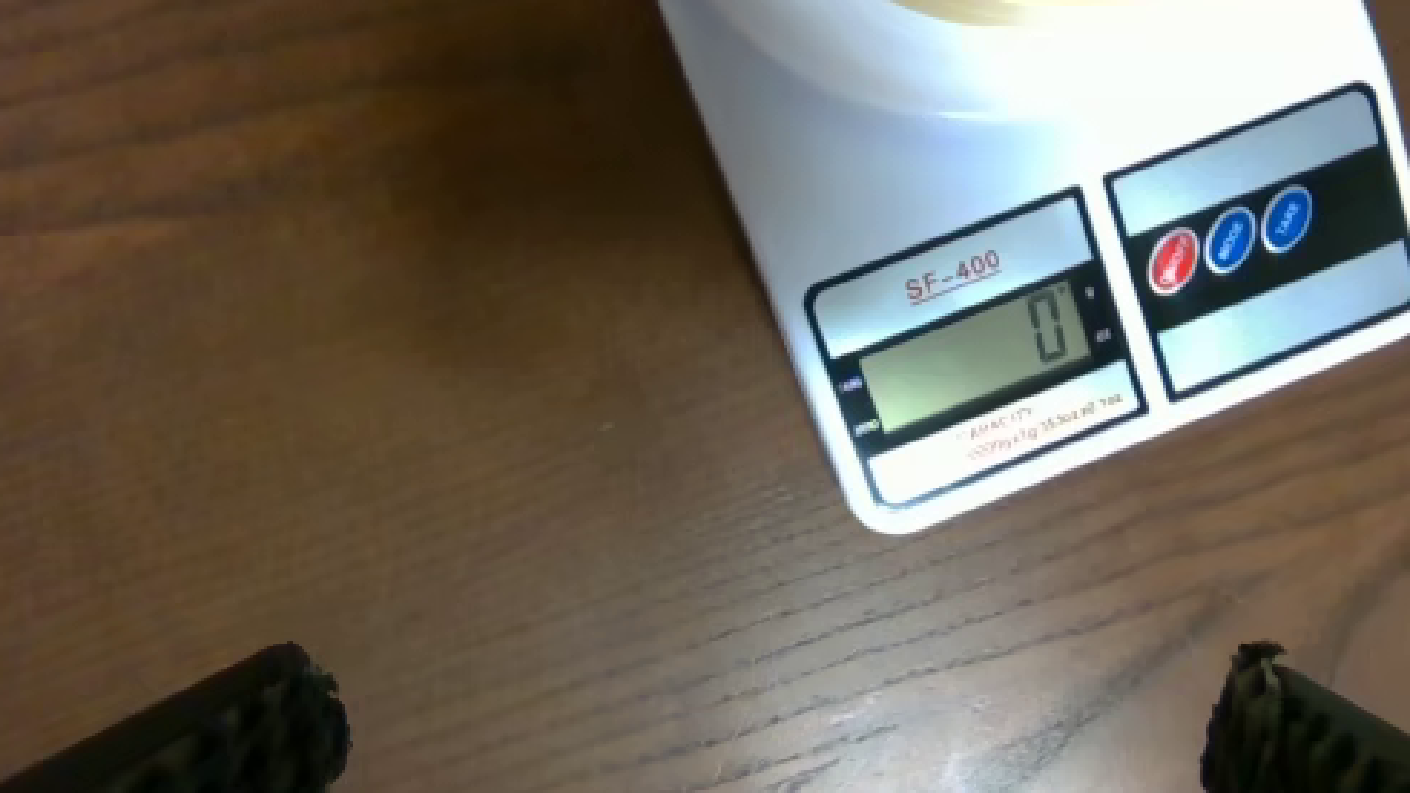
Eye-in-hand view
What does the display measure across? Roughly is fine.
Answer: approximately 2 cm
Give the depth of the scale relative to the camera. Roughly is fine.
Answer: approximately 21 cm
Could you estimate how far the red button is from the camera? Roughly is fine.
Answer: approximately 21 cm
